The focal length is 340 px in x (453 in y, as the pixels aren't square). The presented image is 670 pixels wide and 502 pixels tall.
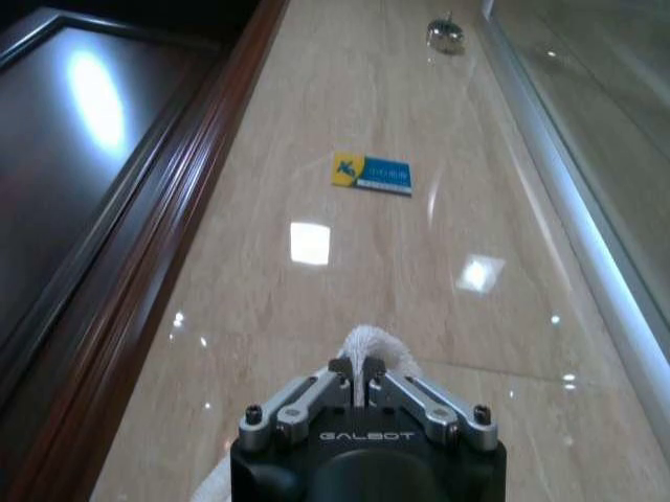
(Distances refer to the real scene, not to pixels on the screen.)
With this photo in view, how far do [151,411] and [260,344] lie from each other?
0.356ft

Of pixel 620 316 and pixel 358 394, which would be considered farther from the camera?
pixel 620 316

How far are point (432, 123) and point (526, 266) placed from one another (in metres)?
0.275

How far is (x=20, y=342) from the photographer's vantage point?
1.432 feet

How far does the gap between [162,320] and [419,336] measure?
27.8cm

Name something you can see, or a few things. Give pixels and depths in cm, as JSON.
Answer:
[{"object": "towel", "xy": [369, 343], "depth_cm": 20.4}]

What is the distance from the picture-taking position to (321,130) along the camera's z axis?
58.7 cm

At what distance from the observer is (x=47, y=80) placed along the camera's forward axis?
0.769m

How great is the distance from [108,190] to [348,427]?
24.96 inches

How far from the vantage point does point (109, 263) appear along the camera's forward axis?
1.696ft

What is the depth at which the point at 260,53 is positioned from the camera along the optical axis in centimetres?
69.0

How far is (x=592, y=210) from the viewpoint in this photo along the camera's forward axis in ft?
1.538

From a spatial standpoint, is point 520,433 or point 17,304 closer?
point 520,433

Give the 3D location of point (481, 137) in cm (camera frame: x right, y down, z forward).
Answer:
(26.6, -16.7, 63.0)

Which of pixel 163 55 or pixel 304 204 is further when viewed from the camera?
pixel 163 55

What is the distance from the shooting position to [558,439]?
0.334 m

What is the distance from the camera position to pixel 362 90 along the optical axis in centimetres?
67.6

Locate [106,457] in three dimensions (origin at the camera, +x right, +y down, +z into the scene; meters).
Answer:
(-0.194, 0.126, 0.281)
